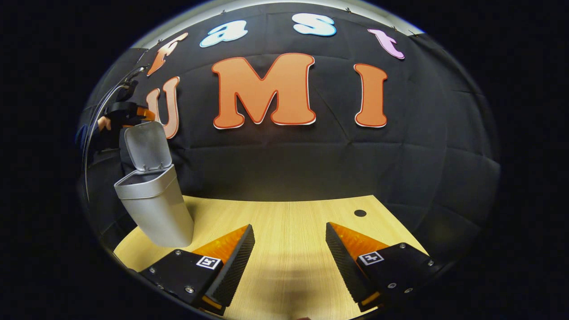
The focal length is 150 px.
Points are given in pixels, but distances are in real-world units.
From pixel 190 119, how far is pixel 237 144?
23.6 cm

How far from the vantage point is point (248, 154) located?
0.535 metres

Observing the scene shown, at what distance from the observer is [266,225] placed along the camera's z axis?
1.615 feet

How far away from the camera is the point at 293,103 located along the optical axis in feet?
1.497

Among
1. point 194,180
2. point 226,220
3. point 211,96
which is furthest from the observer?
point 194,180

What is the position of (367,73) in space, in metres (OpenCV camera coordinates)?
(0.328, -0.394, 0.396)

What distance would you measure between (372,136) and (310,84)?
1.093 feet

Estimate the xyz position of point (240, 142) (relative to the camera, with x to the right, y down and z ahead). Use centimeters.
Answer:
(-16.3, -7.4, 51.5)

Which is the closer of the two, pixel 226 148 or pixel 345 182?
pixel 226 148

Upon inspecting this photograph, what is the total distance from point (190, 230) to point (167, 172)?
26.8cm

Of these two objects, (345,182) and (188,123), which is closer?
(188,123)

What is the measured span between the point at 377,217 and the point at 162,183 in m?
0.805

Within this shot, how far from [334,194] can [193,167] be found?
26.15 inches

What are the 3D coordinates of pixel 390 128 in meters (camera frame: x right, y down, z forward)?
(0.456, -0.157, 0.479)

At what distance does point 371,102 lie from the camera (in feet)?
1.449

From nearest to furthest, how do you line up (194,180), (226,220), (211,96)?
(211,96) < (226,220) < (194,180)

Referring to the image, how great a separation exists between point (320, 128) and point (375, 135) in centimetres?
24.1

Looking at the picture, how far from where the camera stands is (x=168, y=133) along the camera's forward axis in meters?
0.477

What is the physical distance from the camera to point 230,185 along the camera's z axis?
60.3cm

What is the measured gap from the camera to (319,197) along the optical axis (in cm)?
62.8

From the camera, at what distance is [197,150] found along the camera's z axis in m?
0.523

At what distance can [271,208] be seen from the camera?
1.989 feet
